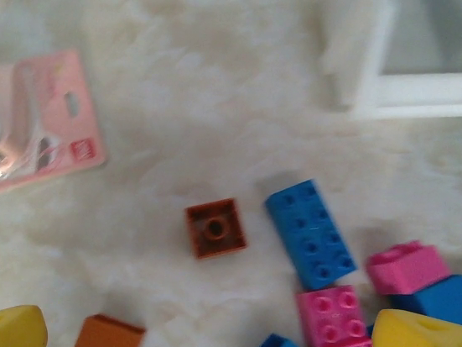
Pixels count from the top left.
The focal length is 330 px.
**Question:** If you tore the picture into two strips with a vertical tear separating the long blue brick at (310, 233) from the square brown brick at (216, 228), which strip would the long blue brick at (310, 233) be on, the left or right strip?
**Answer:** right

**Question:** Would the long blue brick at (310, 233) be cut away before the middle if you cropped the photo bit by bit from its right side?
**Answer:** yes

